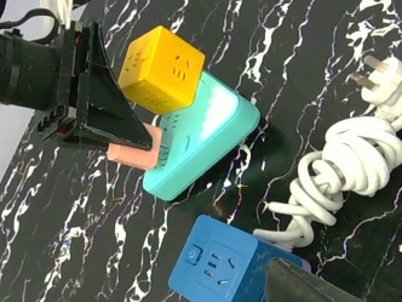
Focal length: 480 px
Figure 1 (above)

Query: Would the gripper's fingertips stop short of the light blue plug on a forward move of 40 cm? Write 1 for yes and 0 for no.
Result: 0
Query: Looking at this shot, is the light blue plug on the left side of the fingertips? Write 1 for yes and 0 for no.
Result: 0
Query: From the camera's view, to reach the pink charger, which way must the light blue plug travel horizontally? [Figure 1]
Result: Left
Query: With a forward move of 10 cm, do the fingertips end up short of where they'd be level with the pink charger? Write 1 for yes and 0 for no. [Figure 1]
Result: 1
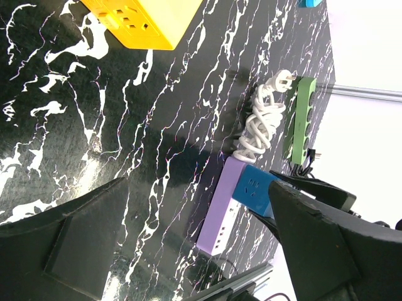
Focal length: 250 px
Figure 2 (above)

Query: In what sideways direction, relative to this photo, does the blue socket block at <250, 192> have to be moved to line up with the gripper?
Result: Left
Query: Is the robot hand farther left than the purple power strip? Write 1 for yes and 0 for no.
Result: 1
